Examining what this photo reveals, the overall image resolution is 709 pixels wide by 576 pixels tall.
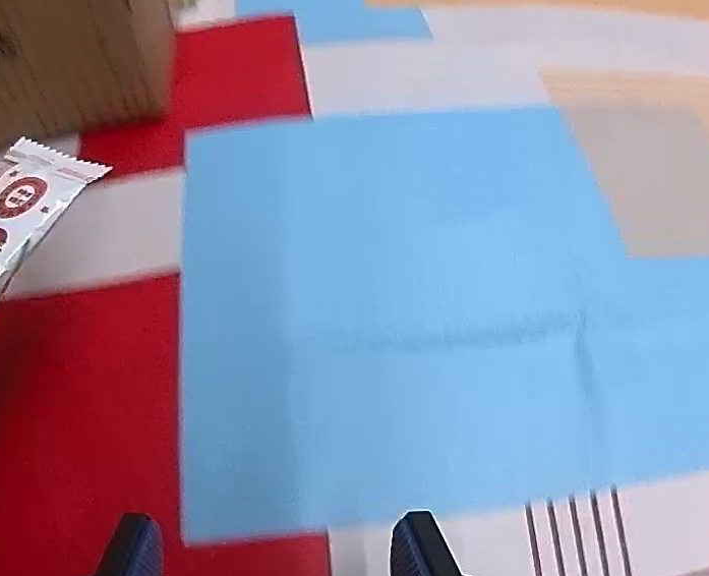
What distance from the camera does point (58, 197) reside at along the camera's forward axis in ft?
0.461

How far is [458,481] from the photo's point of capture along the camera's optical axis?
16.1cm

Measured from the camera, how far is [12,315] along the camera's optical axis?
0.629 feet

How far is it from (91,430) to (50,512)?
0.027 meters

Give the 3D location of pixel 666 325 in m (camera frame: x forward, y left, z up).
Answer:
(0.188, -0.103, -0.010)

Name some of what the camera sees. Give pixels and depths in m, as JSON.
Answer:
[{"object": "colourful patchwork cloth", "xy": [471, 270], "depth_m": 0.199}]

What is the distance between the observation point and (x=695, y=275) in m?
0.200

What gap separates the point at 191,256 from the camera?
0.666 ft

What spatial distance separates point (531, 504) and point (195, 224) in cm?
14.0

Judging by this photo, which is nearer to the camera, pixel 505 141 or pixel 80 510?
pixel 80 510

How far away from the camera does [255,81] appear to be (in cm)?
25.5

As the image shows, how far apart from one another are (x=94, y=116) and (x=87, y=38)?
0.132 feet

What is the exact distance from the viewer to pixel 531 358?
18.2cm

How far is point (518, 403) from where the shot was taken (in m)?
0.174

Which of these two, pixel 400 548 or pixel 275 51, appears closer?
pixel 400 548

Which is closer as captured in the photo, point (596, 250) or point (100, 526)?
point (100, 526)

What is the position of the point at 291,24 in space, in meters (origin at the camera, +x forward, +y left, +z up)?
(0.281, 0.027, 0.126)

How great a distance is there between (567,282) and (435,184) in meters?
0.057
